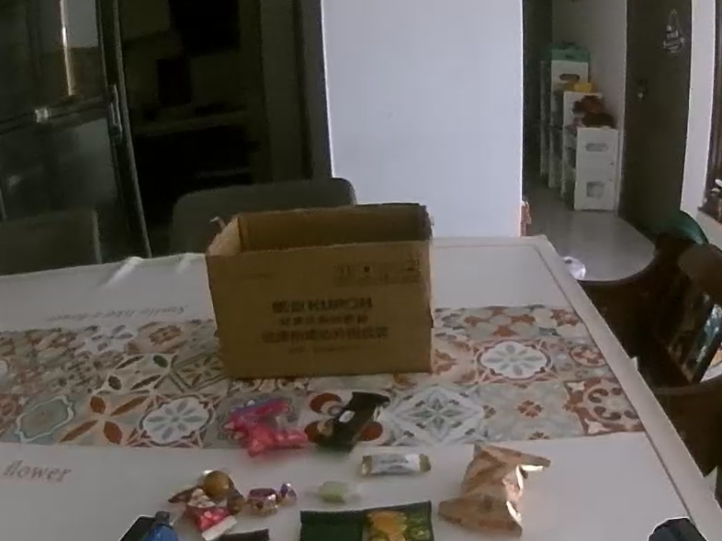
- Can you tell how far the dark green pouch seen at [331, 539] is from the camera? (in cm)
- The dark green pouch seen at [331, 539] sits about 40.1 centimetres away.
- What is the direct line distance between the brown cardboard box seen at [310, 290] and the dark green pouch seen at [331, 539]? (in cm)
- 25.4 centimetres
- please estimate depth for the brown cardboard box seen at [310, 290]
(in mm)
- Depth: 552 millimetres.
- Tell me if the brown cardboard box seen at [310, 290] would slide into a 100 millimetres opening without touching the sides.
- No.
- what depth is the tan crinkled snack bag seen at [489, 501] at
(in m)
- About 0.404 metres.
